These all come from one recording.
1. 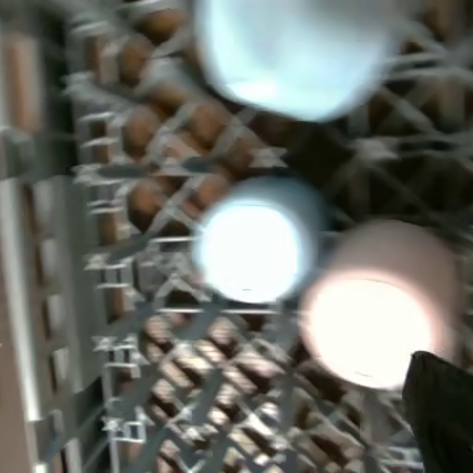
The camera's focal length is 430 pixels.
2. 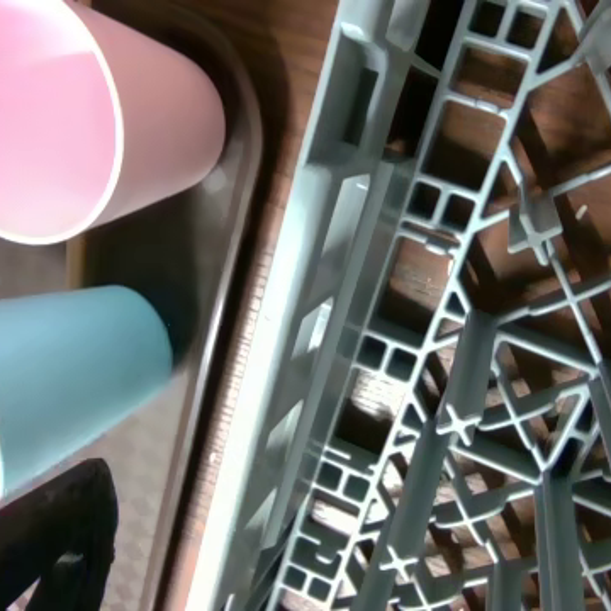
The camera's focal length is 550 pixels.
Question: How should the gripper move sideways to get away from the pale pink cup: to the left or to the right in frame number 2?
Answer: Right

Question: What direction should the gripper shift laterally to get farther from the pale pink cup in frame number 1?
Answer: Left

